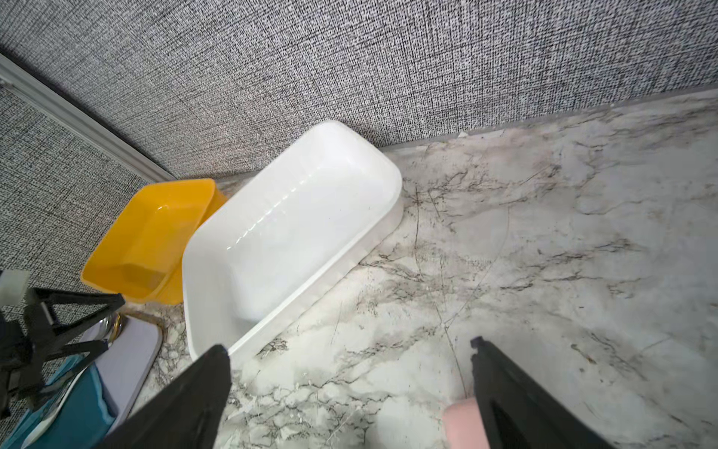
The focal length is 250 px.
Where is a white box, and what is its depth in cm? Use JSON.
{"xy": [291, 232], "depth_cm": 46.4}
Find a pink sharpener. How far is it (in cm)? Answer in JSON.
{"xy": [462, 424], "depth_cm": 17.9}
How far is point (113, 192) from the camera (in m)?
0.673
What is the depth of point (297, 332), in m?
0.358
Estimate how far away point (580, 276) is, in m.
0.252
